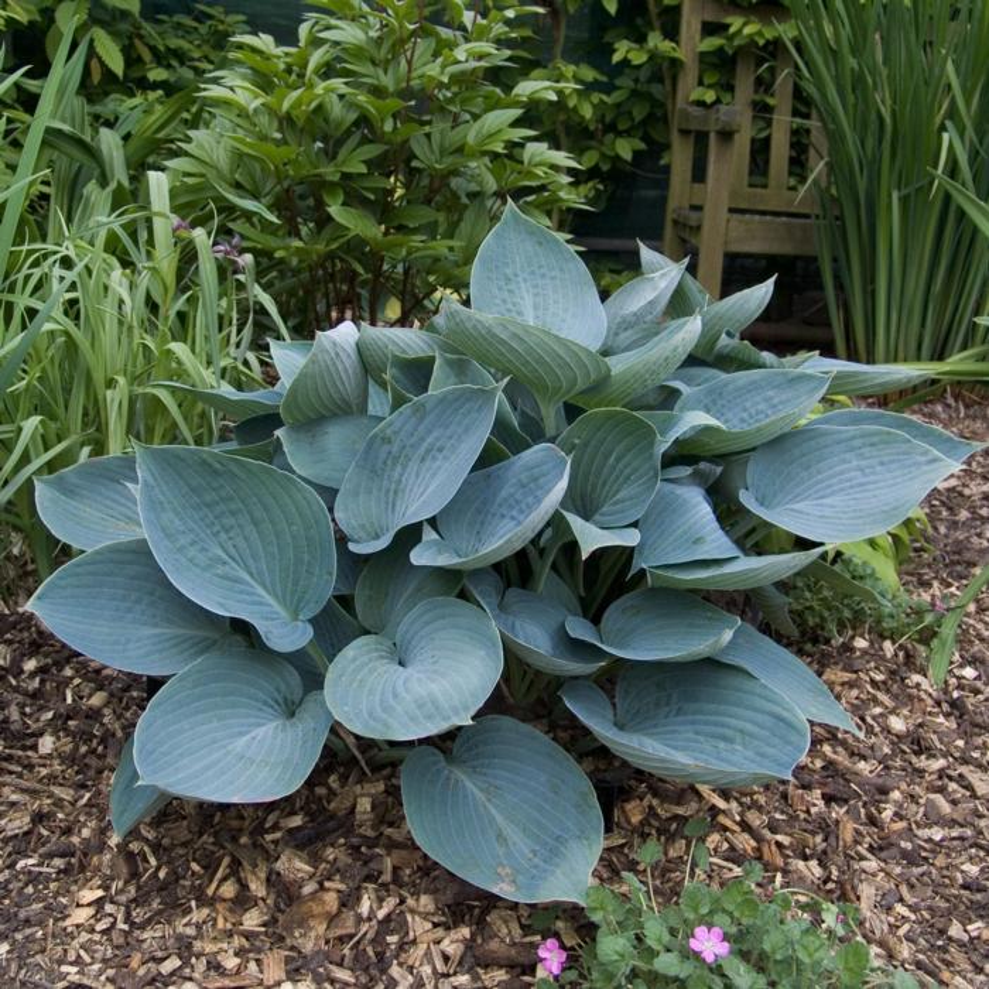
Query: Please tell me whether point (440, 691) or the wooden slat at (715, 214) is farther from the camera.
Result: the wooden slat at (715, 214)
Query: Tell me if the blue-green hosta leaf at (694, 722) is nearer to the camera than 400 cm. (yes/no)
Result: yes
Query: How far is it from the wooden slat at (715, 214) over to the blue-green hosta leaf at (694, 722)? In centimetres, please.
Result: approximately 211.5 cm
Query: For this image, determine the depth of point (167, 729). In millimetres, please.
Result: approximately 1542 mm
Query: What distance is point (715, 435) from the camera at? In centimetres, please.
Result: approximately 178.6 cm
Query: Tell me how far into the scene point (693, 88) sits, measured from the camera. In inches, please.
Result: approximately 154.8 in
